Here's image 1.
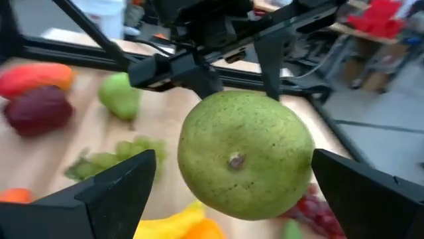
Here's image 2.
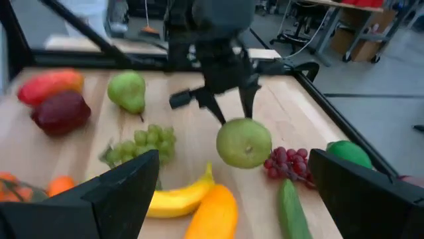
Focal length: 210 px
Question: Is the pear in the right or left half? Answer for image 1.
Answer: left

